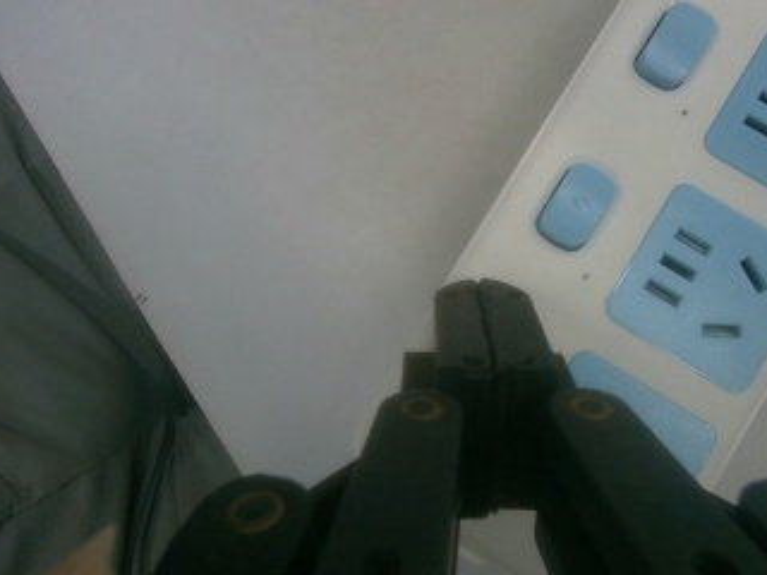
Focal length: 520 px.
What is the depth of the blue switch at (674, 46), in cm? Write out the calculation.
Physical span: about 1.2 cm
Edge pixels: (652, 31), (698, 62)
Span in the image = sqrt((698 - 652)^2 + (62 - 31)^2) = 55 px
Depth = focal length * physical span / span in the image = 520 * 1.2 / 55 = 11.3 cm
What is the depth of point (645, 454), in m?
0.061
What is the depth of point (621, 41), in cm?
11.4
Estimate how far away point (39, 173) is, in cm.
18.8
